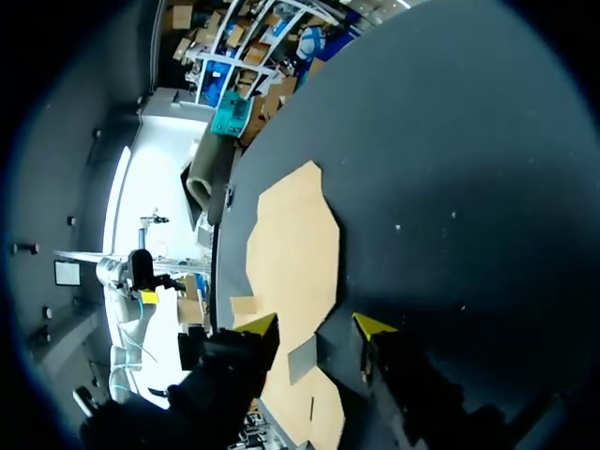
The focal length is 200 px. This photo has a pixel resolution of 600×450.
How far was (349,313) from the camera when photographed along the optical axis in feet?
0.482

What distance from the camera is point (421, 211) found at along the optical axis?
0.106m

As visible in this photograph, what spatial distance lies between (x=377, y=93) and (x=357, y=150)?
0.065 m

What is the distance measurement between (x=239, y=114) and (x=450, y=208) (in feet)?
6.468

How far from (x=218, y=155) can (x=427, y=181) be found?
2101 mm

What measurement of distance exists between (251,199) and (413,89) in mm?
386

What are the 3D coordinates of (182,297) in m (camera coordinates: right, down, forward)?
(-1.304, 0.573, 1.586)

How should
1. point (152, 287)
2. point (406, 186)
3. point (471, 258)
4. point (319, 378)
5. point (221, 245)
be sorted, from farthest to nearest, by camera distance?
1. point (221, 245)
2. point (152, 287)
3. point (319, 378)
4. point (406, 186)
5. point (471, 258)

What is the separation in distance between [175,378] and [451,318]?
13.213ft

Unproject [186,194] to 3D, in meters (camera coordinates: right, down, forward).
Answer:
(-1.318, -0.474, 1.693)

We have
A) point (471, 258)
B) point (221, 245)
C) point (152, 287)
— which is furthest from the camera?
point (221, 245)

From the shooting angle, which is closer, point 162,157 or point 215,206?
point 215,206

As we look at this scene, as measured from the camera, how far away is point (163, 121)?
2.218 m

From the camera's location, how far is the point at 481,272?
0.235ft

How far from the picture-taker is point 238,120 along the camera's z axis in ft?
4.893

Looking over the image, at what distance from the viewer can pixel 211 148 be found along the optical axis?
1646 millimetres

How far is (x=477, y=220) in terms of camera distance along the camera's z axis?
2.97 inches

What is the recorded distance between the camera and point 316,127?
0.221 meters

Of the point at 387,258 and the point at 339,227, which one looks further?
the point at 339,227

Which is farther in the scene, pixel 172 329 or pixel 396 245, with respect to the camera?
pixel 172 329

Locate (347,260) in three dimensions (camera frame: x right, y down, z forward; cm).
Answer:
(2.7, 1.6, 15.6)

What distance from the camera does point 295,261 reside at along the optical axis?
0.221 meters

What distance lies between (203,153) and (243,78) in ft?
4.746
